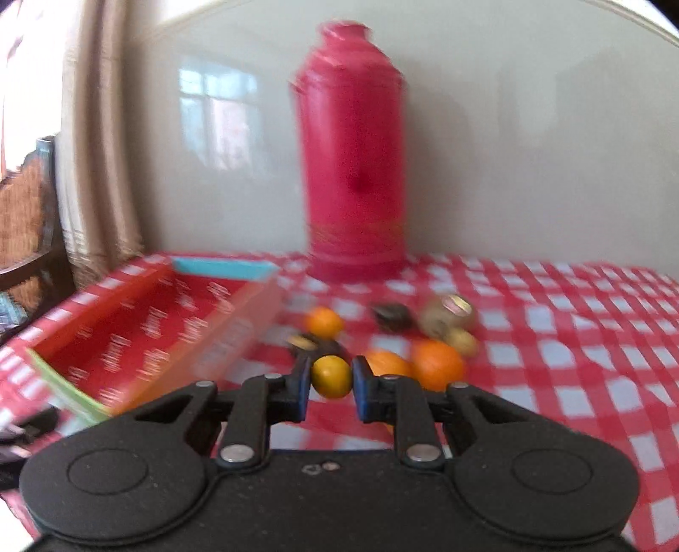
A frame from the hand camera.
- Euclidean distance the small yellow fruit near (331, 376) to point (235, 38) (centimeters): 64.3
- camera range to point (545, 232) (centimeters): 44.5
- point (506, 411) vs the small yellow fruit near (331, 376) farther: small yellow fruit near (331, 376)
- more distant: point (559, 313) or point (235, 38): point (235, 38)
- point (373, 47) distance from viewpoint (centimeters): 32.0
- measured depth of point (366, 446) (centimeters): 18.6
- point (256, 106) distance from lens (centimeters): 50.1
